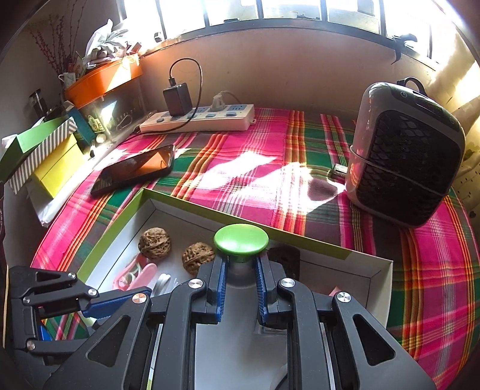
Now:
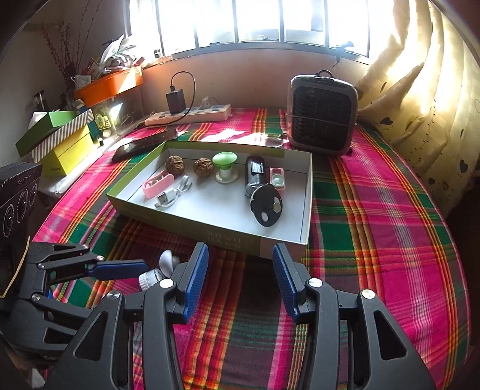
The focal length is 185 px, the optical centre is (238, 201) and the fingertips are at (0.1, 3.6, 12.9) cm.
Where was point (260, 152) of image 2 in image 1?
[298, 243]
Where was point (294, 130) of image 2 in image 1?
[363, 185]
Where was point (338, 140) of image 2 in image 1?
[422, 211]
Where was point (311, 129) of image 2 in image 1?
[389, 187]
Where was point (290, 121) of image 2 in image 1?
[359, 167]
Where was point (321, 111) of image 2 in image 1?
[411, 161]
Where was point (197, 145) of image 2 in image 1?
[189, 207]
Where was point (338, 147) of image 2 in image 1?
[418, 222]
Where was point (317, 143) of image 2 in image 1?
[391, 210]
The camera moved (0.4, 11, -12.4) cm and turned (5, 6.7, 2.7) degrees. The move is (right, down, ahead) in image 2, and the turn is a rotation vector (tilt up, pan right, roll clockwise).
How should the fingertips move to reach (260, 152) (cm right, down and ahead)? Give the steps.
Same point in image 1: (298, 243)
Lens distortion: small
With the camera's turn undone = (298, 243) rotated by (-5, -6.7, -2.7) degrees = (278, 256)
Parallax in y = 256 − 152 = 104 px
Pixels from centre = 256 − 201 = 55 px
Depth = (focal length × move down − pixels from centre × move ahead) / parallax = (185 × 11 − 55 × (-12.4)) / 104 = (2035 − (-682)) / 104 = 2717 / 104 = 26.1 cm
Right of the camera ≈ 3.1 cm
Down from the camera ≈ -7.1 cm
Offset = (right, down, depth) − fingertips = (3.1, -7.1, 26.1) − (0.1, 3.6, 12.9) = (3.0, -10.7, 13.2) cm
Between the fingers? no
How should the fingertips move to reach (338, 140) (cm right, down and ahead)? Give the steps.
Same point in image 1: (422, 211)
Lens distortion: too large to triangulate
Estimated depth ≈ 25.3 cm
Right of the camera ≈ 15.9 cm
Down from the camera ≈ -9.8 cm
Offset = (right, down, depth) − fingertips = (15.9, -9.8, 25.3) − (0.1, 3.6, 12.9) = (15.8, -13.4, 12.4) cm
Between the fingers? no
